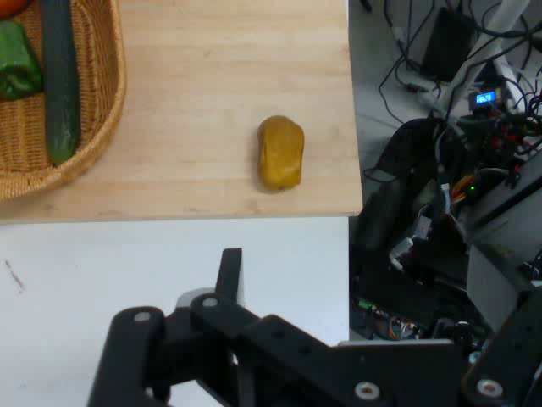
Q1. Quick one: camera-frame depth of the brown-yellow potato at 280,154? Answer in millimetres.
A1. Approximately 592 millimetres.

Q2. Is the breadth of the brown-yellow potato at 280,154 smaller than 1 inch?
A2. nope

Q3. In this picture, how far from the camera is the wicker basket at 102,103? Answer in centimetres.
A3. Roughly 64.6 centimetres from the viewpoint.

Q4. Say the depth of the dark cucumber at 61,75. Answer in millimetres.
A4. The dark cucumber at 61,75 sits about 607 millimetres away.

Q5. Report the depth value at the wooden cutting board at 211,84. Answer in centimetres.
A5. Close to 66.9 centimetres.

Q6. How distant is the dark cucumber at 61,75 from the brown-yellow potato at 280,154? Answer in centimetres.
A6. It's about 27.4 centimetres.

